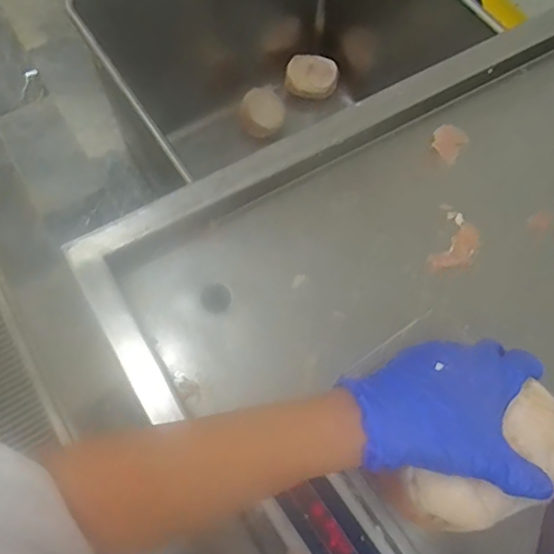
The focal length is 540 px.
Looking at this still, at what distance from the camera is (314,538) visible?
487 millimetres

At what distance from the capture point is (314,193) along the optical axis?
688mm

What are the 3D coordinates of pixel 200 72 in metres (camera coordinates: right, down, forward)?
(-0.227, -0.607, 1.613)

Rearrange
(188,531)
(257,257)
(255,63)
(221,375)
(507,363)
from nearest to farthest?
1. (188,531)
2. (507,363)
3. (221,375)
4. (257,257)
5. (255,63)

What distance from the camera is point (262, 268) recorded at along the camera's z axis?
66.6 centimetres

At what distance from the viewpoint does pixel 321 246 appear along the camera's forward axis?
2.218ft

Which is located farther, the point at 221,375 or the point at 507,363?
the point at 221,375

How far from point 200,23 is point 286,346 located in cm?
122.9

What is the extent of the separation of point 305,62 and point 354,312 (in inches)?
44.35

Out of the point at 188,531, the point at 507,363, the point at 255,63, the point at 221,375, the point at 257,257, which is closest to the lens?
the point at 188,531

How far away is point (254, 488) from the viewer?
323 mm

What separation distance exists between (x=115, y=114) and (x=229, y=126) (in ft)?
1.49

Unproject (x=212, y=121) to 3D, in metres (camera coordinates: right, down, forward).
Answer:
(-0.170, -0.415, 1.448)

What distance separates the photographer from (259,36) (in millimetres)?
1559

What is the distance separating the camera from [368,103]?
71.5 cm

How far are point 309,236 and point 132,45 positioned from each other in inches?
46.39

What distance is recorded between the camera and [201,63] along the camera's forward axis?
1603mm

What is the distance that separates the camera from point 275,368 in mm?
623

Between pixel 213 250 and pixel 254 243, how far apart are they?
5.1cm

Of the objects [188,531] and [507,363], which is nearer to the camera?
[188,531]

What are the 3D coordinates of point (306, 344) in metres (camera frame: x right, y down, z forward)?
(0.035, 0.079, 0.638)

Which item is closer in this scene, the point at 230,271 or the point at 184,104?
the point at 230,271

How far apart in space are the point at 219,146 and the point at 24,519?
1263 millimetres
